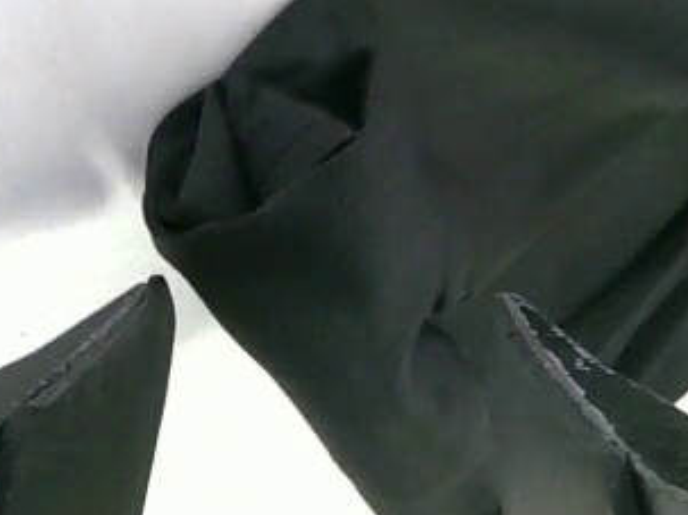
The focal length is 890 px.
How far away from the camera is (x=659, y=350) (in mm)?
312

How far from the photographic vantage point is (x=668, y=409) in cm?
9.6

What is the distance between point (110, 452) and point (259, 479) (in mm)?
126

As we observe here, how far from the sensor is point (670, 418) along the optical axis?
9.3cm

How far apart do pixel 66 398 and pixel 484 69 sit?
129 mm

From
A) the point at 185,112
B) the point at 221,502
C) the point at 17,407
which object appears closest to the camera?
the point at 17,407

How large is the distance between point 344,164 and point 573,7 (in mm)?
71

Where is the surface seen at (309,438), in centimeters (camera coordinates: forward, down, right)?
(24.1, 4.8, -0.9)

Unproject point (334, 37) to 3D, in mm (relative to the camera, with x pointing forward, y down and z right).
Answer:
(173, -43, -2)

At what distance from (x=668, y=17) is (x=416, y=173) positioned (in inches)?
3.20

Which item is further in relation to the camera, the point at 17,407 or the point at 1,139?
the point at 1,139

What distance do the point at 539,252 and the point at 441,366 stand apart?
46 millimetres

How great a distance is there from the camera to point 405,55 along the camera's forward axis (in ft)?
0.602

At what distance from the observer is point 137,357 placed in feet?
0.421

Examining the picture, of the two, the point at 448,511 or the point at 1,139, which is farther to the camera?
the point at 448,511

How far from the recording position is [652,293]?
293 millimetres

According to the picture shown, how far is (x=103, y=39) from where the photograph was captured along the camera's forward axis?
0.485 feet

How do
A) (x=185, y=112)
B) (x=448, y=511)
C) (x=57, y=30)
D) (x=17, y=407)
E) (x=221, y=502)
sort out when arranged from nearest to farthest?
(x=17, y=407)
(x=57, y=30)
(x=185, y=112)
(x=221, y=502)
(x=448, y=511)

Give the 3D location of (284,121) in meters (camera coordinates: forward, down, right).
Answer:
(0.172, -0.027, -0.011)

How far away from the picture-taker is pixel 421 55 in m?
0.186

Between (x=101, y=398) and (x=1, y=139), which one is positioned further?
(x=1, y=139)

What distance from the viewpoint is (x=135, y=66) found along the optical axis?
15.4 cm

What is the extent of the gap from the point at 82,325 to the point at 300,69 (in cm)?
7.2
